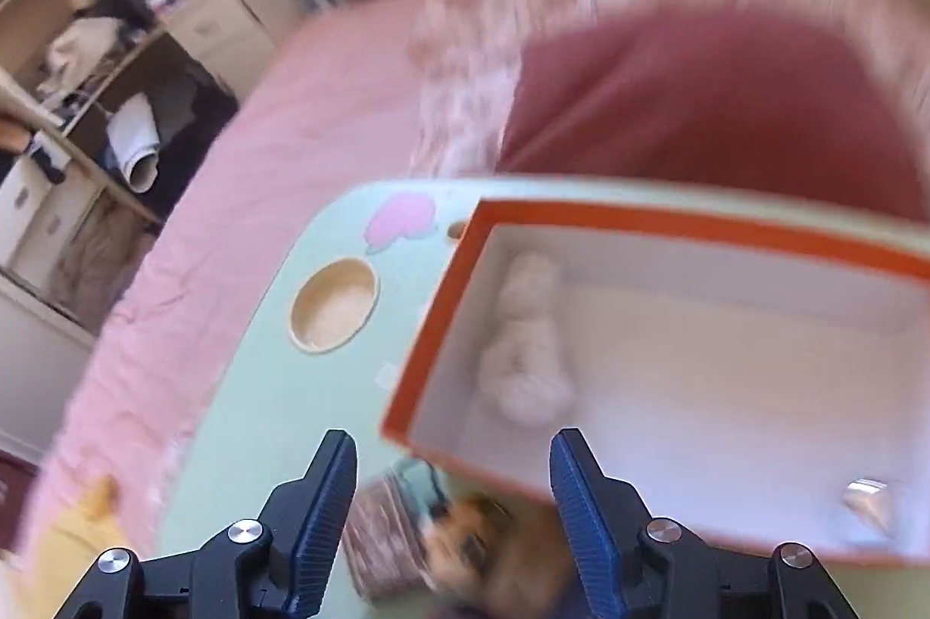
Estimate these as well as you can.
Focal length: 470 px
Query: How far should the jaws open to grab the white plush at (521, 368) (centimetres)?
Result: I'd put it at 3.7 centimetres.
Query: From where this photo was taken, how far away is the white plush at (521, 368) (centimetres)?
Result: I'd estimate 18.9 centimetres.
